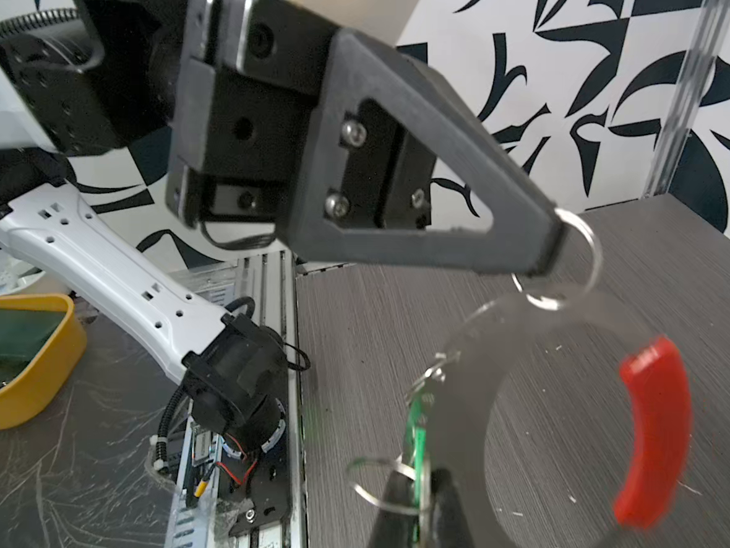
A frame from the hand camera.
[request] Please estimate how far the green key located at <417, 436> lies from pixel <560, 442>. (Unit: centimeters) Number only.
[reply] 41
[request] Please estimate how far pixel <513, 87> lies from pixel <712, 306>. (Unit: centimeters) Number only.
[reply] 42
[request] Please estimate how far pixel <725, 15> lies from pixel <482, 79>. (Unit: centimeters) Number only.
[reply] 40
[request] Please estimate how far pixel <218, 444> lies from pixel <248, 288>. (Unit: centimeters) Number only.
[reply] 26
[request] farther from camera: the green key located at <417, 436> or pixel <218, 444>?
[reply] pixel <218, 444>
